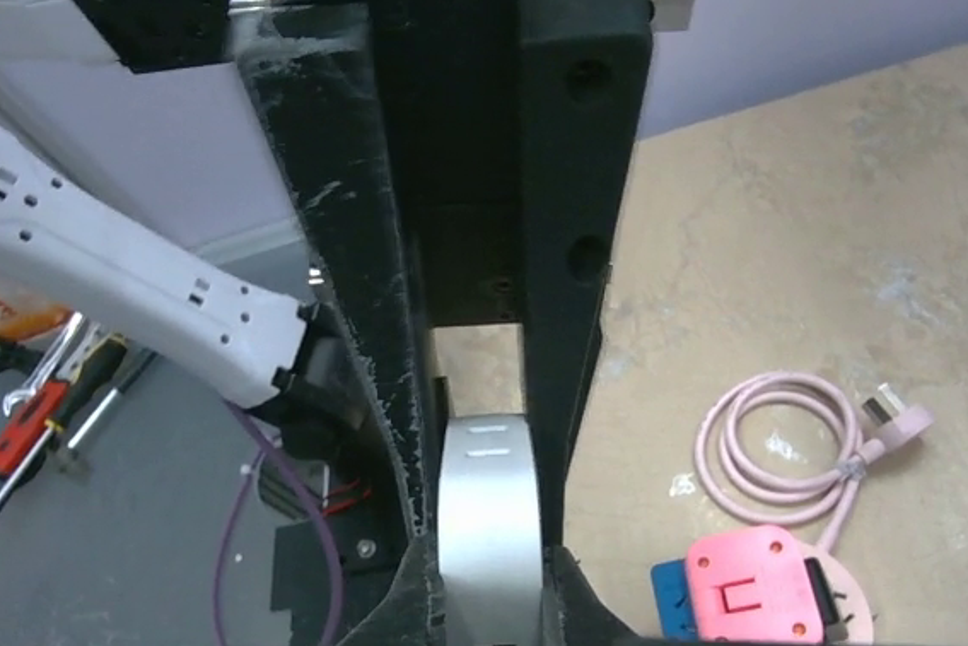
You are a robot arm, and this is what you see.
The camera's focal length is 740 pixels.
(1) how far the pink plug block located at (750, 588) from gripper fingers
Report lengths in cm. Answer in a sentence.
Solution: Distance from the claw tips to the pink plug block located at (750, 588) is estimated at 25.0 cm.
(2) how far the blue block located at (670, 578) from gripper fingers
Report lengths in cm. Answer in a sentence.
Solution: Distance from the claw tips to the blue block located at (670, 578) is estimated at 26.8 cm.
